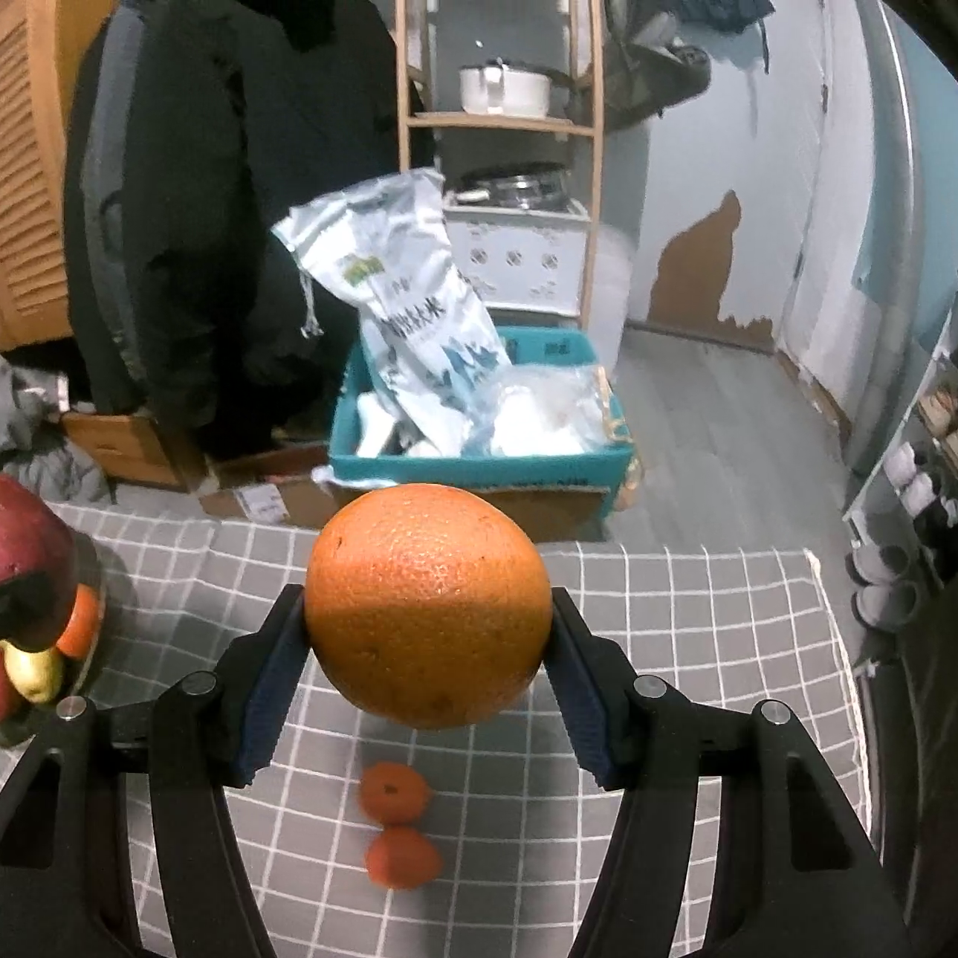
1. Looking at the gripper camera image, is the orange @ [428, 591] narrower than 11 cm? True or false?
True
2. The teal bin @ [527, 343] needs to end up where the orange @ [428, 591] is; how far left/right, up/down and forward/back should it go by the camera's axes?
15.7 cm to the left; 23.1 cm down; 57.7 cm back
